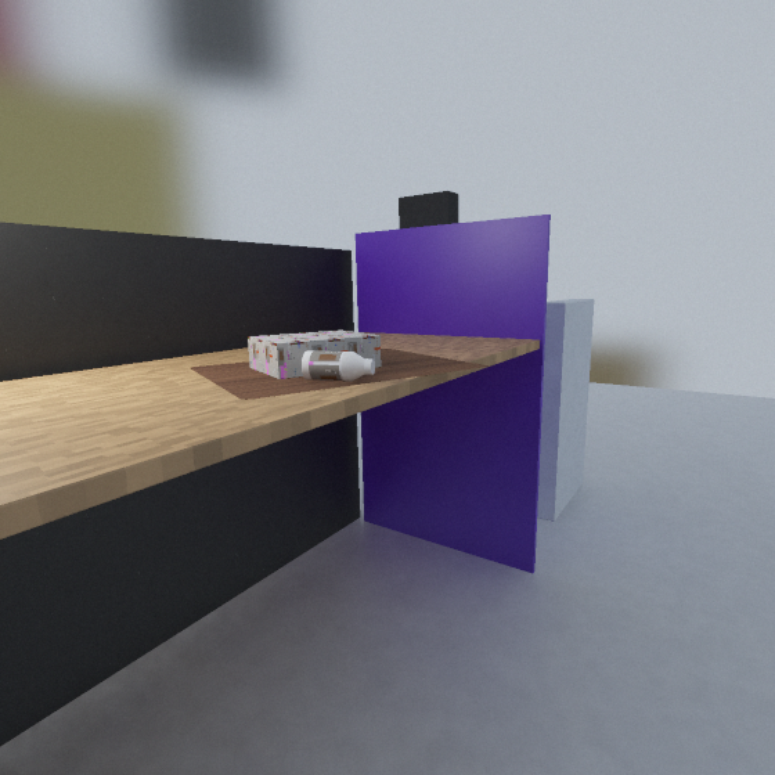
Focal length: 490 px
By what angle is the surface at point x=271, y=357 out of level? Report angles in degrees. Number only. 90
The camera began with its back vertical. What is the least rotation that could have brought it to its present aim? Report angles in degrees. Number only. 11
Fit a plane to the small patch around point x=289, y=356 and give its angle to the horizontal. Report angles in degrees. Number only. 90
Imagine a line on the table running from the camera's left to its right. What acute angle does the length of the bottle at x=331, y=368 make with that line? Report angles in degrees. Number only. 15
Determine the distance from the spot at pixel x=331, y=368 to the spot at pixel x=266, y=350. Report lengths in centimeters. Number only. 18
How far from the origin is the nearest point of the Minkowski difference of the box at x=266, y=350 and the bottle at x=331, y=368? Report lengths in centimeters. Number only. 2
